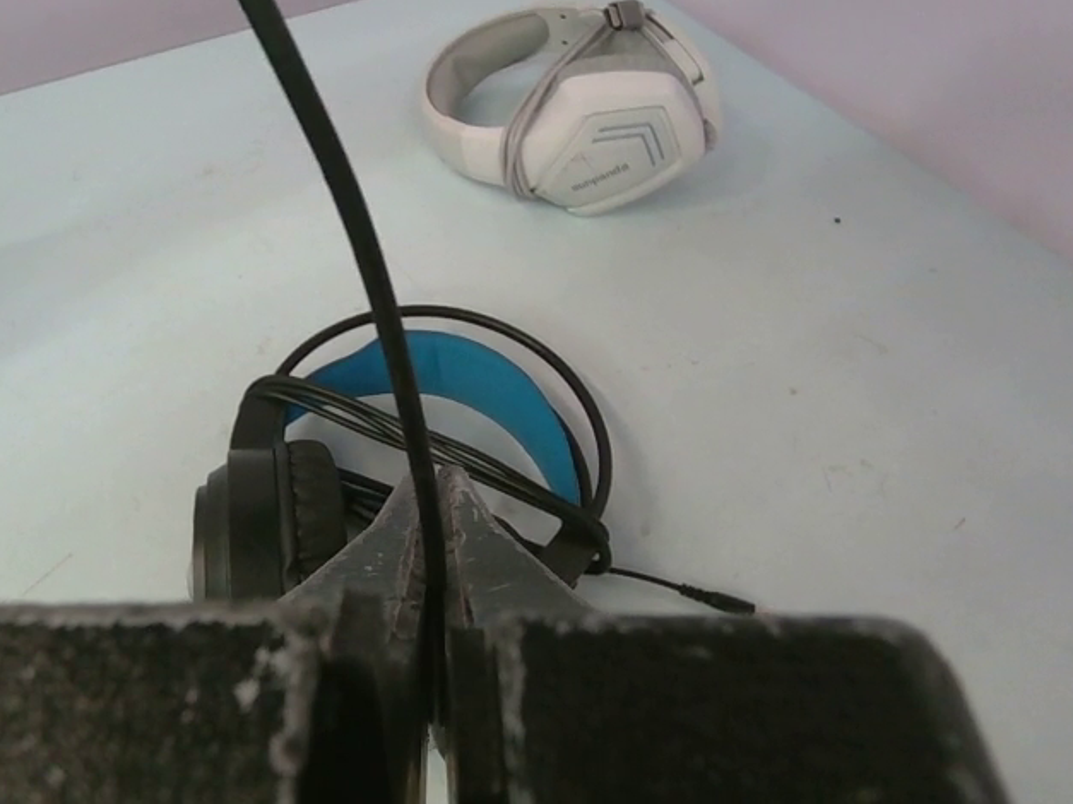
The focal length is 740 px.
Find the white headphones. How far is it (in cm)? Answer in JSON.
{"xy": [615, 124], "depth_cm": 43.7}
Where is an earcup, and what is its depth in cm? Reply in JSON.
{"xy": [317, 505], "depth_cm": 26.6}
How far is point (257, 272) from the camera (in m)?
0.466
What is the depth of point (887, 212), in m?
0.519
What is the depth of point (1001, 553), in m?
0.367
